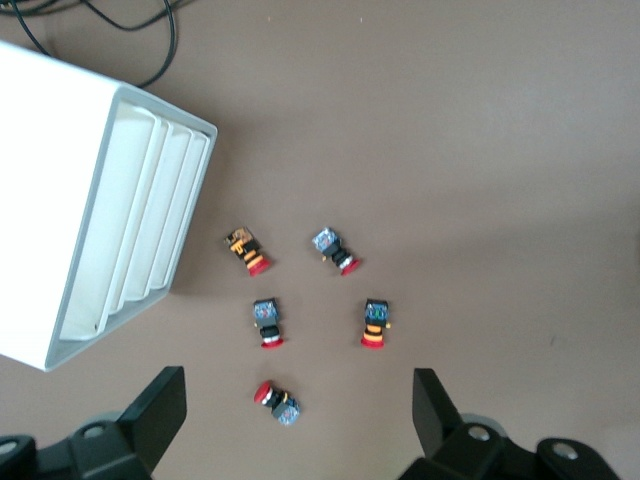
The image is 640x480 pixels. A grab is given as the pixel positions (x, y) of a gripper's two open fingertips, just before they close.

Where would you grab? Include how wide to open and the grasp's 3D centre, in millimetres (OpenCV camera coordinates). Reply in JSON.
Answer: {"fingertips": [[232, 228], [268, 270]], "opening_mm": 89, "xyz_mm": [-119, 9, 636]}

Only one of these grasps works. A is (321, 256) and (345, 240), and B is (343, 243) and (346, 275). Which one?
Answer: A

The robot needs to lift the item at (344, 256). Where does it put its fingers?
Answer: [[323, 260], [347, 241]]

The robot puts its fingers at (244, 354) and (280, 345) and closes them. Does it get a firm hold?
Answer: No

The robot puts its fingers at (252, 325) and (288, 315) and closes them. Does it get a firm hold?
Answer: Yes

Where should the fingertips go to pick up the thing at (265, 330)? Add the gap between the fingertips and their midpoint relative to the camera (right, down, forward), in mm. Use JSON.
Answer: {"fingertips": [[253, 323], [285, 318]], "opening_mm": 55, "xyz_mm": [-90, 129, 654]}

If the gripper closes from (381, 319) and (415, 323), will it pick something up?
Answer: No

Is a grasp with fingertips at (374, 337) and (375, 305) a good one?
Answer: No

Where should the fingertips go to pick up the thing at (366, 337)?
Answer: [[358, 320], [392, 323]]

